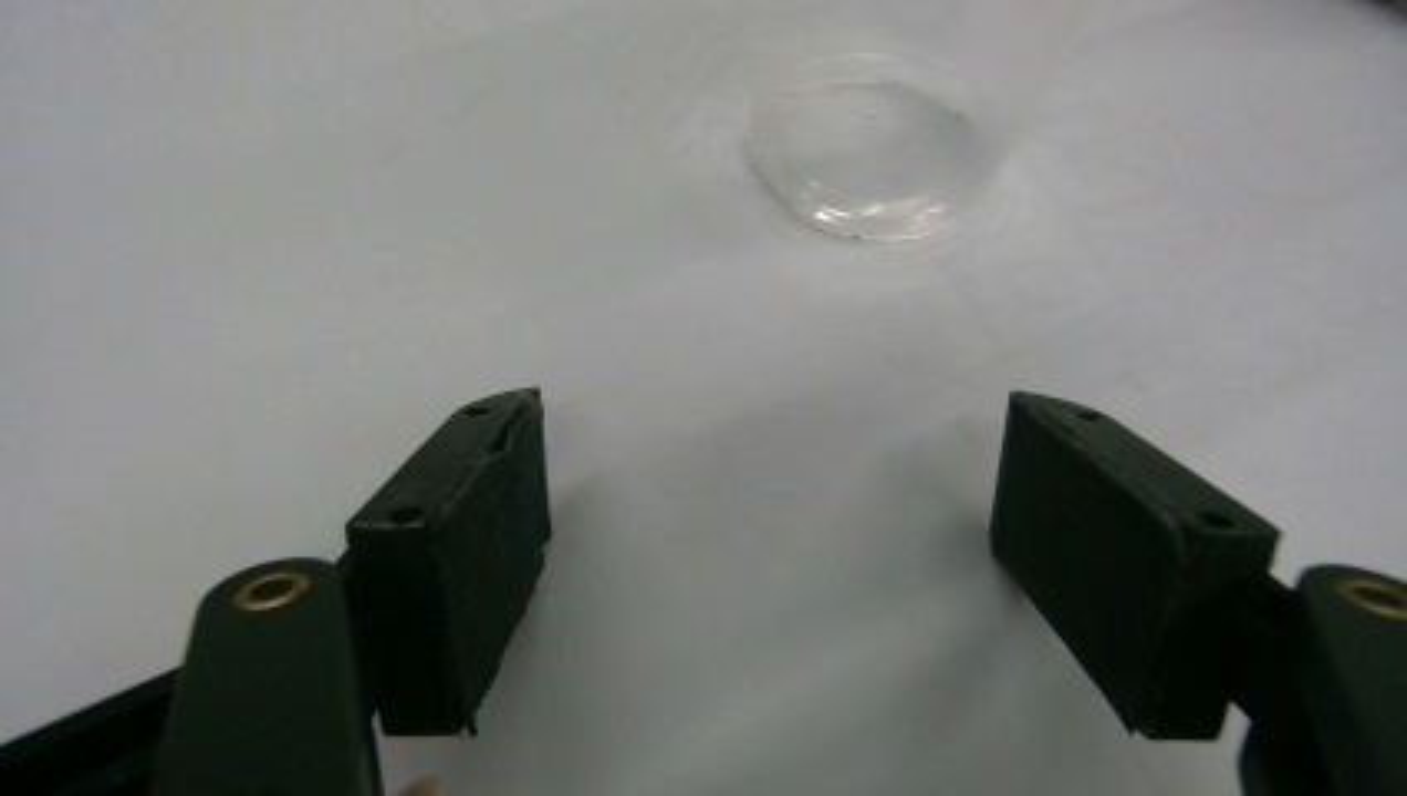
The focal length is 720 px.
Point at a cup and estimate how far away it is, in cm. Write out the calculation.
Position in the image: (897, 84)
Edges: (751, 121), (1023, 121)
Apparent size = 1023 − 751 = 272 px
Physical size ≈ 5.9 cm
Distance = focal length × physical size ÷ apparent size = 720 × 5.9 ÷ 272 = 15.6 cm
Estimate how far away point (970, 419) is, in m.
0.118
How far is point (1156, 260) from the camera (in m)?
0.135
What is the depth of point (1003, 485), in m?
0.093
